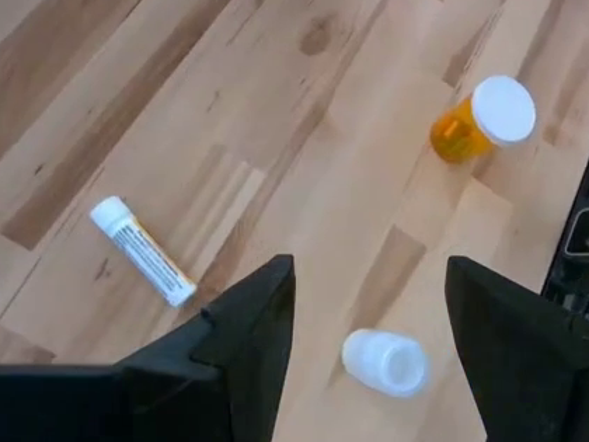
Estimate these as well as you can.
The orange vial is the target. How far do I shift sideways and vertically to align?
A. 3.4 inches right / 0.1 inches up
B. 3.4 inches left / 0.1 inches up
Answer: A
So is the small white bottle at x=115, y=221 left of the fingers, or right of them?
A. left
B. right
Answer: A
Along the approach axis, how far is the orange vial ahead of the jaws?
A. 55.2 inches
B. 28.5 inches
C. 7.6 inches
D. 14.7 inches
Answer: C
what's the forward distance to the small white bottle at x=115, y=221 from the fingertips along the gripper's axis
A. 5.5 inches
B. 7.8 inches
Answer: A
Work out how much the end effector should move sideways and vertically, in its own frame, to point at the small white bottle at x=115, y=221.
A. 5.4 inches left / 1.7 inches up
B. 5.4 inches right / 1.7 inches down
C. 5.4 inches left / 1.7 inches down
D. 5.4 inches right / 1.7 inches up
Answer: C
